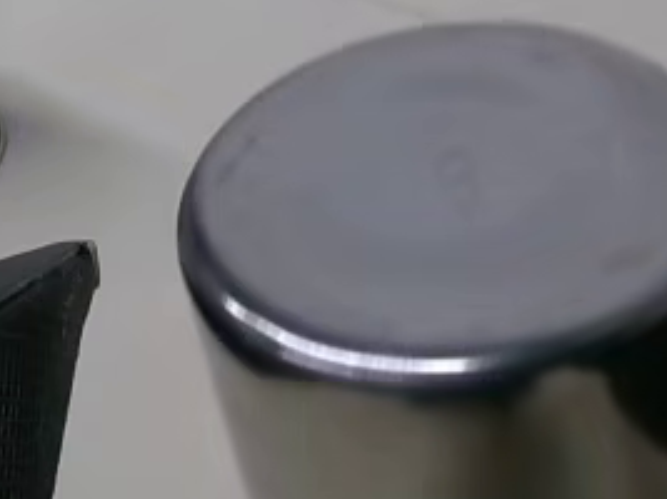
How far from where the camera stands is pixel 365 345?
7.0cm

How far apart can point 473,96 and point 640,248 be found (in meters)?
0.02

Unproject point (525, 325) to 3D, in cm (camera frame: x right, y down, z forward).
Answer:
(1.3, 0.5, 6.8)

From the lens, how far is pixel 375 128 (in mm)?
87

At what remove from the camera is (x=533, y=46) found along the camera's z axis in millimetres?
92

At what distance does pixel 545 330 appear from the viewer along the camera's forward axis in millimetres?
68

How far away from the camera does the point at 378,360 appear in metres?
0.07

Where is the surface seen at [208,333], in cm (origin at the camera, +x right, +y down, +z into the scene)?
(-1.0, 0.7, 8.0)

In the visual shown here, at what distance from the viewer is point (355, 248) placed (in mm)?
77

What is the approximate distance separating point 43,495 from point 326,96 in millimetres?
43

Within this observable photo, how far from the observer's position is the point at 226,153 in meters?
0.09

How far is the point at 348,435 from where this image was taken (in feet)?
0.24

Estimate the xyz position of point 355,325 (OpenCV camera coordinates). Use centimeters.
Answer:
(0.2, 0.5, 7.1)

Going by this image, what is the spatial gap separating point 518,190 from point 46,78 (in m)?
0.21

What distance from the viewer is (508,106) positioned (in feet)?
0.28

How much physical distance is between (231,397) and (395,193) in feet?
0.07
